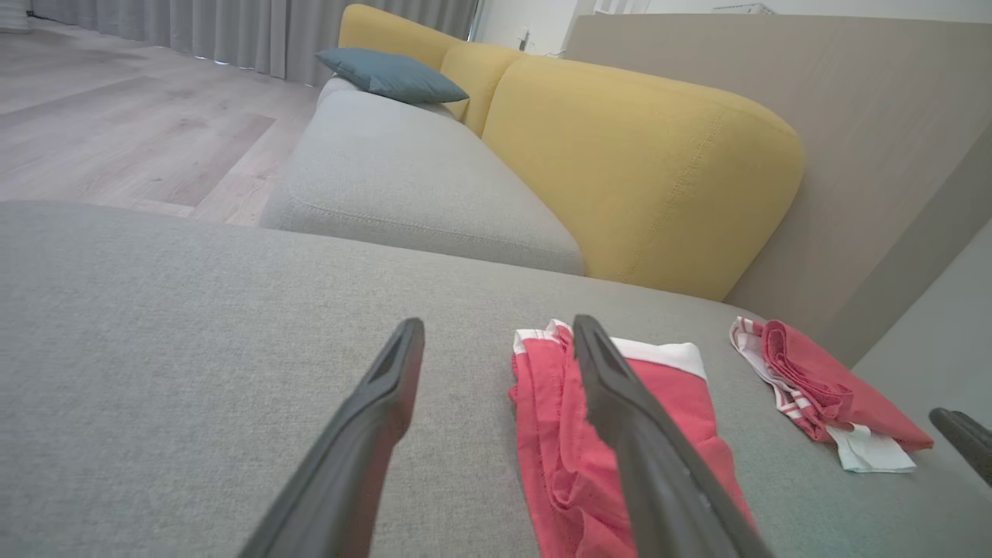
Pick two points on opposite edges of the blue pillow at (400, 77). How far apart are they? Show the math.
True size ≈ 65.8 cm
Endpoints: (316, 54), (468, 96)
Apparent size = √((468 - 316)² + (96 - 54)²) = 158 px
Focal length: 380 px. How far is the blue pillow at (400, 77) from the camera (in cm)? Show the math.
Depth = focal length × true size / apparent size = 380 × 65.8 / 158 = 158.3 cm
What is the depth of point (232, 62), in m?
2.856
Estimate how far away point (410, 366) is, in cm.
9.2
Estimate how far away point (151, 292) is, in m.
0.253
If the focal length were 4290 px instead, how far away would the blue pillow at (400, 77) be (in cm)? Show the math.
Depth = focal length × true size / apparent size = 4290 × 65.8 / 158 = 1786.6 cm
